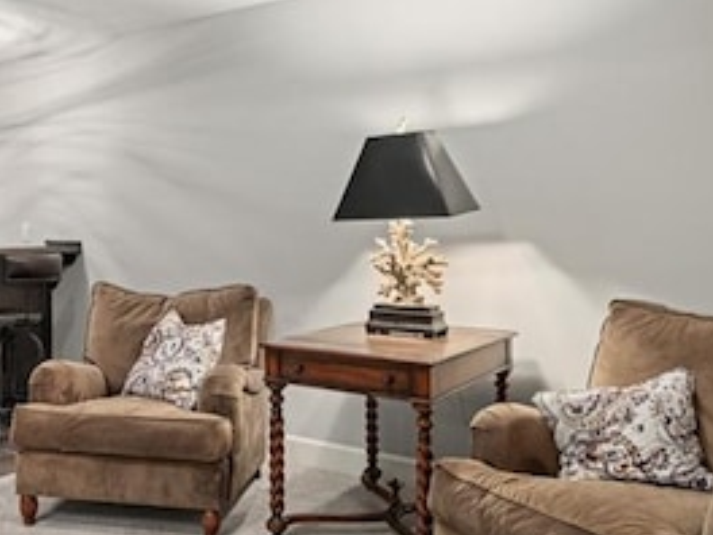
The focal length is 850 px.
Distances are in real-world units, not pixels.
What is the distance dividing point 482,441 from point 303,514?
1049 mm

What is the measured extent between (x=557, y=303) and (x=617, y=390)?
3.08 feet

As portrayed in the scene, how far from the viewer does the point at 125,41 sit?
5.09m

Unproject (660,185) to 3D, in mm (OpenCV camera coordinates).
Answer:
(1164, -332, 3600)

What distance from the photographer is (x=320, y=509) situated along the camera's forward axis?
12.4 ft

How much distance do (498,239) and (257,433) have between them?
1372 millimetres

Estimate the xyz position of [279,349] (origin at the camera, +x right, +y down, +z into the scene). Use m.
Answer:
(-0.30, 0.31, 3.24)

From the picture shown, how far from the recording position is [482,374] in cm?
346

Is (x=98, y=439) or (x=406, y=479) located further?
(x=406, y=479)

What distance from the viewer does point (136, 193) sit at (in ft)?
16.6

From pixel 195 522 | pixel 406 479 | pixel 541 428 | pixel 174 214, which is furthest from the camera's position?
pixel 174 214

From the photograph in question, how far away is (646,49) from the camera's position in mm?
3584

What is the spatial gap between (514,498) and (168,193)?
10.1 feet

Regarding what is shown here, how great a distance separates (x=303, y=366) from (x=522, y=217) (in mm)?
1272

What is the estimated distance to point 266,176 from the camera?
457 centimetres

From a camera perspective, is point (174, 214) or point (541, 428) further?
point (174, 214)

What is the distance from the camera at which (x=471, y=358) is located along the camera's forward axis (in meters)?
3.32

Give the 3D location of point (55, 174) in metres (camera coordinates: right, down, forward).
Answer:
(-2.04, -0.63, 5.48)

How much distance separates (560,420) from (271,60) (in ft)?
8.24

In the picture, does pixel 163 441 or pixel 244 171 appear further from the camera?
pixel 244 171

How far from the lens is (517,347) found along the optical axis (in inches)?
154

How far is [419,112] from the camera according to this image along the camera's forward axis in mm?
4119

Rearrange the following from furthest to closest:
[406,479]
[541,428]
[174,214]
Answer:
[174,214], [406,479], [541,428]
